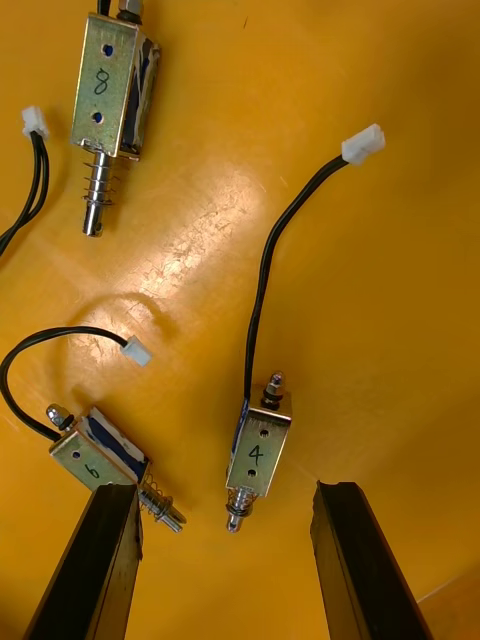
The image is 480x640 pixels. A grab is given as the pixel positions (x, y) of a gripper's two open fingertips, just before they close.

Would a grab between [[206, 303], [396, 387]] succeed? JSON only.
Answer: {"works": false, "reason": "misses"}

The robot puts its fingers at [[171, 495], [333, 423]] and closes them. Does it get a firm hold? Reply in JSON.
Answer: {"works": false, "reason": "slips"}

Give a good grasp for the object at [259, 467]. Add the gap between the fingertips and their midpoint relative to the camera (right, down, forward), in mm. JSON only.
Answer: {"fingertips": [[199, 439], [309, 461]], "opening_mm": 37, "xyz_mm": [8, 46, 130]}

